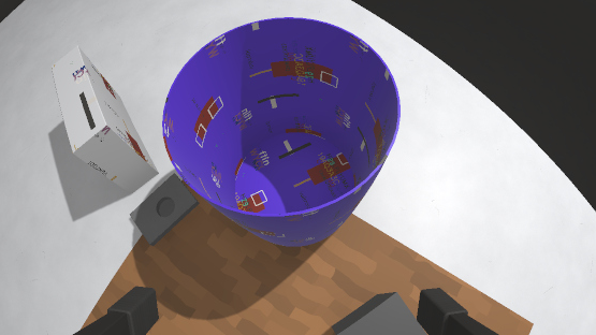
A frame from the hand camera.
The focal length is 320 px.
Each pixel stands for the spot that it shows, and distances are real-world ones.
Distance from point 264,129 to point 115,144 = 5.5 in
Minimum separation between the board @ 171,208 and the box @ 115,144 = 0.7 in
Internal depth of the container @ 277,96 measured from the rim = 5.5 in
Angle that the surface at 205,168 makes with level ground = 86°
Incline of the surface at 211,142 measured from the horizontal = 86°
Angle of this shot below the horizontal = 66°
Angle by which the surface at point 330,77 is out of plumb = 3°
